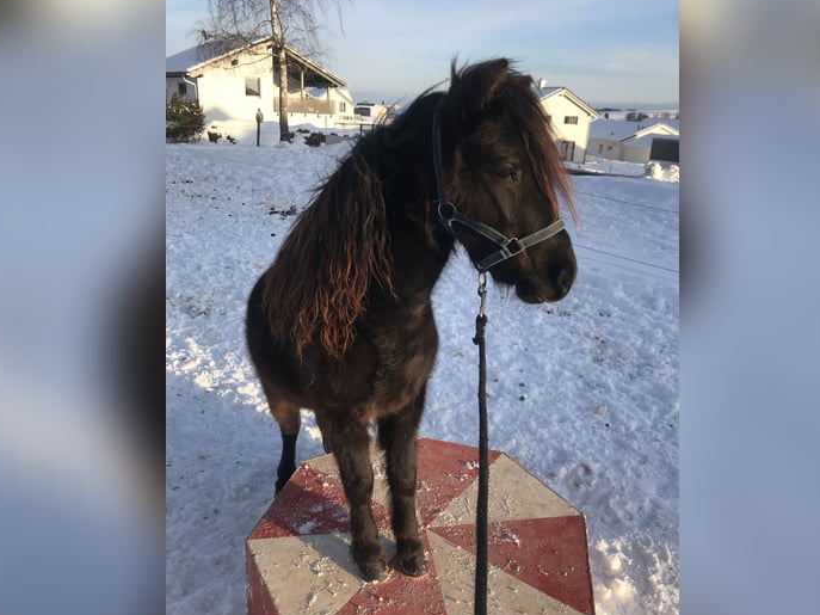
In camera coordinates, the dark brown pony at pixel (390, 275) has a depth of 149.8cm.
